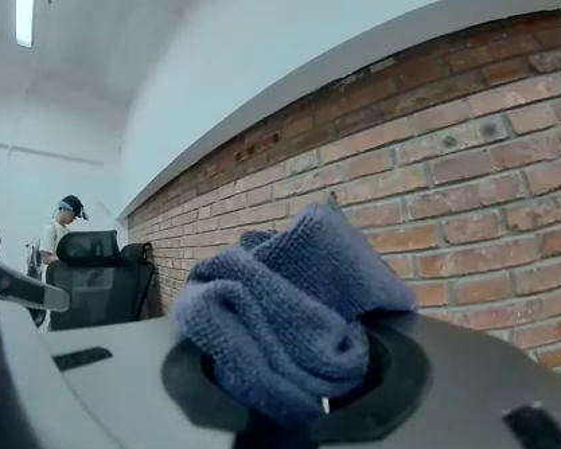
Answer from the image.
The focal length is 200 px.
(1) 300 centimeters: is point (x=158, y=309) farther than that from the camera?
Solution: no
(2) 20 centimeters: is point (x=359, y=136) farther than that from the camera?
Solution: yes
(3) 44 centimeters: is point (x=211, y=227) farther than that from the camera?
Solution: yes
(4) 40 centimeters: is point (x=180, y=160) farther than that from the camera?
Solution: yes
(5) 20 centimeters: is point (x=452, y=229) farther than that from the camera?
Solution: yes
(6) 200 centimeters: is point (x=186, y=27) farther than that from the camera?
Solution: no
